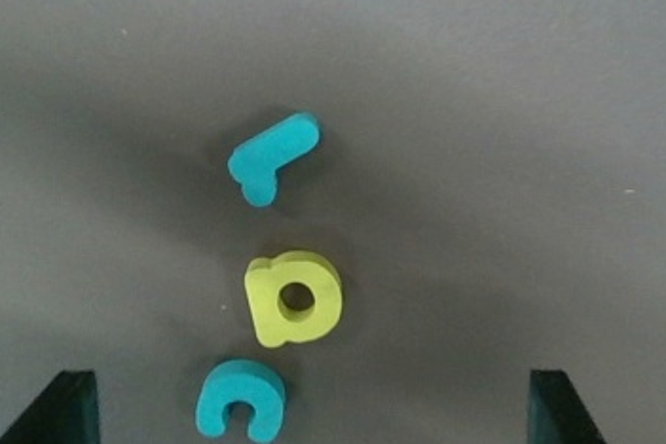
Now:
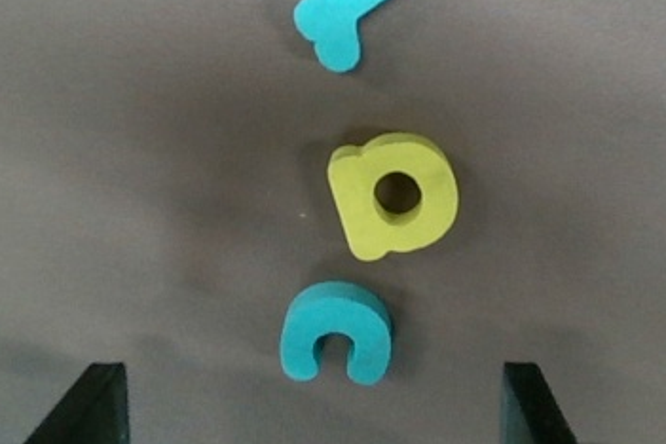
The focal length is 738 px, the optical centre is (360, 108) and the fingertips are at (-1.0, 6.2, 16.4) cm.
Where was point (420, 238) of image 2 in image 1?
[311, 332]
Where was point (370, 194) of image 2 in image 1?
[276, 297]
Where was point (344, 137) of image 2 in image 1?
[261, 250]
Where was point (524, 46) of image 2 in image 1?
[401, 194]
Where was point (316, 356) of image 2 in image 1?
[224, 418]
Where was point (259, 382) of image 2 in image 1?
[177, 436]
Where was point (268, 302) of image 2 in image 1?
[190, 373]
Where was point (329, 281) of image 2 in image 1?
[239, 359]
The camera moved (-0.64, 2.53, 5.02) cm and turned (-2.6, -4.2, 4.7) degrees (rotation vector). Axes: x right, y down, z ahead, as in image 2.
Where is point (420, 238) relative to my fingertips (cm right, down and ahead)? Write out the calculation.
Match in image 1: (311, 332)
Lens distortion: small
With the camera's turn undone = (311, 332) rotated by (2.6, 4.2, -4.7) degrees = (382, 297)
Shift in y = 297 - 238 = 59 px
Pixels from centre = 297 - 108 = 189 px
Depth = (focal length · move down - pixels from centre · move ahead) / shift = (738 · 2.53 - 189 · 5.02) / 59 = (1867.14 - 948.78) / 59 = 918.36 / 59 = 15.6 cm
Right of the camera = (x - centre x) · depth / focal length = (420 - 360) · 15.6 / 738 = 1.3 cm
Down from the camera = (y - centre y) · depth / focal length = (238 - 108) · 15.6 / 738 = 2.7 cm
From the fingertips = (right, down, depth) - fingertips = (1.3, 2.7, 15.6) - (-1.0, 6.2, 16.4) = (2.3, -3.5, -0.8) cm
Between the fingers? no
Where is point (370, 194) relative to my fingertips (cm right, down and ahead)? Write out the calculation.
Match in image 1: (276, 297)
Lens distortion: small
With the camera's turn undone = (276, 297) rotated by (2.6, 4.2, -4.7) degrees = (345, 265)
Shift in y = 265 - 194 = 71 px
Pixels from centre = 265 - 108 = 157 px
Depth = (focal length · move down - pixels from centre · move ahead) / shift = (738 · 2.53 - 157 · 5.02) / 71 = (1867.14 - 788.14) / 71 = 1079 / 71 = 15.2 cm
Right of the camera = (x - centre x) · depth / focal length = (370 - 360) · 15.2 / 738 = 0.2 cm
Down from the camera = (y - centre y) · depth / focal length = (194 - 108) · 15.2 / 738 = 1.8 cm
From the fingertips = (right, down, depth) - fingertips = (0.2, 1.8, 15.2) - (-1.0, 6.2, 16.4) = (1.2, -4.4, -1.2) cm
Between the fingers? no
